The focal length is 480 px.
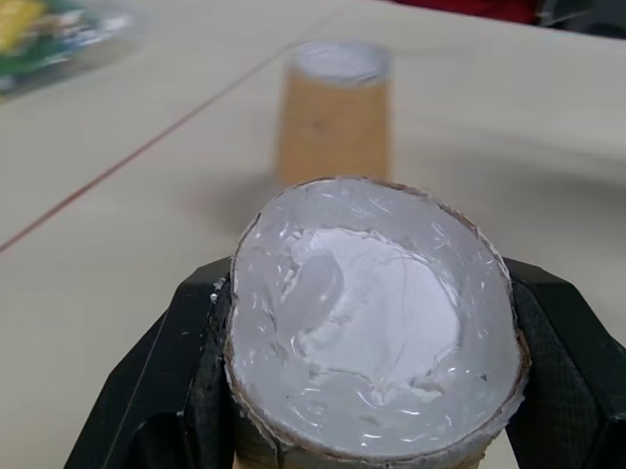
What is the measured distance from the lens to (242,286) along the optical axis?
0.079m

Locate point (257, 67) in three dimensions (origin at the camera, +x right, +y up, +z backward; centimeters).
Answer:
(-4.8, 14.5, -41.7)

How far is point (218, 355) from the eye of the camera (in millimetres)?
72

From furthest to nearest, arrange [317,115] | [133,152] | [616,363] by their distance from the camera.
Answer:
[133,152], [317,115], [616,363]

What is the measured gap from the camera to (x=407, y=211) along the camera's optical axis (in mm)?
92

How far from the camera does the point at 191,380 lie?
0.062 m

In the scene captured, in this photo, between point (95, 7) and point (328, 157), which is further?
point (95, 7)

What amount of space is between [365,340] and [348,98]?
16.5 cm

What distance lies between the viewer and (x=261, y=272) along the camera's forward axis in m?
0.081

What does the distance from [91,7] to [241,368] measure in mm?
410

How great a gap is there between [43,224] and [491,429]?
252 mm

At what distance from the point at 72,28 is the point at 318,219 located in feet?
1.186

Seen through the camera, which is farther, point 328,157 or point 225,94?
point 225,94

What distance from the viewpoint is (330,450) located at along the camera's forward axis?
0.063m

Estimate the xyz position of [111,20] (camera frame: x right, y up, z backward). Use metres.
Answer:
(-0.164, 0.175, -0.389)

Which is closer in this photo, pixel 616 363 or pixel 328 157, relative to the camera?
pixel 616 363

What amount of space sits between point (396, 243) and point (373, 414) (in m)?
0.032

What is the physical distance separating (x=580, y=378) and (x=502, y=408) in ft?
0.039

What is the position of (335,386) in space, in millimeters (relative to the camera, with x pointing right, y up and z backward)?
(3, -22, -70)

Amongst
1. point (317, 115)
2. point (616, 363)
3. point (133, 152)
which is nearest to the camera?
point (616, 363)

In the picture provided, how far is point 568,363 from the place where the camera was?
64 millimetres

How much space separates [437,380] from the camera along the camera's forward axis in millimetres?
71

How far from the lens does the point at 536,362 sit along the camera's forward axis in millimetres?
72
